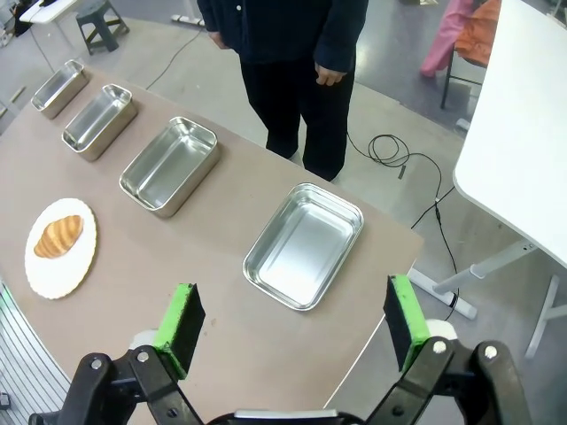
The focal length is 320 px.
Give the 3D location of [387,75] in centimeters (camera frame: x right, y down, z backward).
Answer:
(67.4, -93.2, -185.9)

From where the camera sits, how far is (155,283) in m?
0.52

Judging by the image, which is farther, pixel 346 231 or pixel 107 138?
pixel 107 138

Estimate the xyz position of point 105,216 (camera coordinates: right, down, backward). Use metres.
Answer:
(-0.362, -0.005, -0.582)

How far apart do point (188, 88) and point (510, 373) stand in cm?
219.7

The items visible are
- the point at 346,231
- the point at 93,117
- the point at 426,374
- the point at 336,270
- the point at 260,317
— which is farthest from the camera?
the point at 93,117

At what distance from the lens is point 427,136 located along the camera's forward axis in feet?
5.44

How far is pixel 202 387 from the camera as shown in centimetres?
45.1

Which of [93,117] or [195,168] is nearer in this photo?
[195,168]

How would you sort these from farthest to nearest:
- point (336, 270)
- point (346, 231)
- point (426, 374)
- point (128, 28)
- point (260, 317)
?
point (128, 28), point (346, 231), point (260, 317), point (336, 270), point (426, 374)

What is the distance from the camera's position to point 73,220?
553mm

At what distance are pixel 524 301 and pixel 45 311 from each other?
1.86 m

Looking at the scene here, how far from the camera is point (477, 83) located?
1.73m

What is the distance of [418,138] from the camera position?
5.439 feet

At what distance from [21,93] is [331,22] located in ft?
9.92

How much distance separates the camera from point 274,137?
1.45m

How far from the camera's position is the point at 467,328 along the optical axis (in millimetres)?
1238

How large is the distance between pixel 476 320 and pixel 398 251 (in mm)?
1095

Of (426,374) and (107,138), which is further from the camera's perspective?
(107,138)

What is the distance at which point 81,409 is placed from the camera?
0.215 ft

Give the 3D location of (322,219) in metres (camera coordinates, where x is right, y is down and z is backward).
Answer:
(0.067, 0.000, -0.543)

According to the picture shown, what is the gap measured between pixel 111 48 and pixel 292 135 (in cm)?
199.9

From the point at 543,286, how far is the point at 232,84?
2.19 metres
